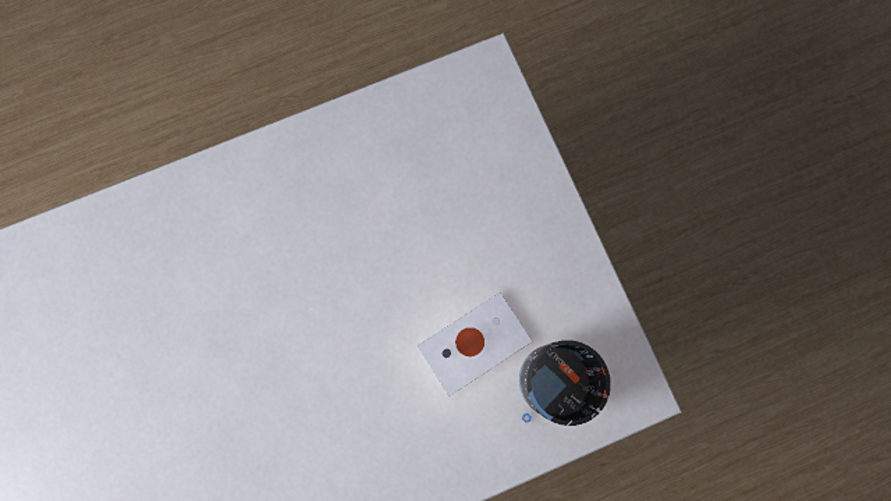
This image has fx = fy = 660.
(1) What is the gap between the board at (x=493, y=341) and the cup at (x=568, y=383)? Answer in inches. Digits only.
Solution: 0.4
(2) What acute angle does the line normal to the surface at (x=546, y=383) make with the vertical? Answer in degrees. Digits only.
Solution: 0
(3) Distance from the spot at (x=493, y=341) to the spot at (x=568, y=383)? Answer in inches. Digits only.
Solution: 4.0
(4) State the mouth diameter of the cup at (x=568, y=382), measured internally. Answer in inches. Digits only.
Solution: 3.2
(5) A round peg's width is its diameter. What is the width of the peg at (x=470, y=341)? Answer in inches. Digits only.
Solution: 1.4
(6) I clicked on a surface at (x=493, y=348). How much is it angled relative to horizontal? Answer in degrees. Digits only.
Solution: 0
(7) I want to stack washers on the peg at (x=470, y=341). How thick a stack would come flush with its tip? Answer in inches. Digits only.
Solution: 0.5
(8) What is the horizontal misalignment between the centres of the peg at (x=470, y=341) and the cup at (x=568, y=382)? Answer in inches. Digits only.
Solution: 4.4
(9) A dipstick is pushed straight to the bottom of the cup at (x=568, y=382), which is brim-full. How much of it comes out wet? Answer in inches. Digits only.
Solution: 3.1
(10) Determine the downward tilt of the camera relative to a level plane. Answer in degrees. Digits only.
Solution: 80
